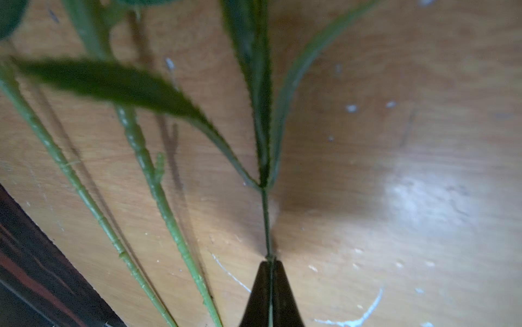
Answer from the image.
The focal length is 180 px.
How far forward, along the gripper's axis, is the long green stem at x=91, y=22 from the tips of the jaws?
1.7 centimetres
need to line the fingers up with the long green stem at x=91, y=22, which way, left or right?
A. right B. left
B.
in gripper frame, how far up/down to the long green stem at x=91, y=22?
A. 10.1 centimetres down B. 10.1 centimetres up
B.
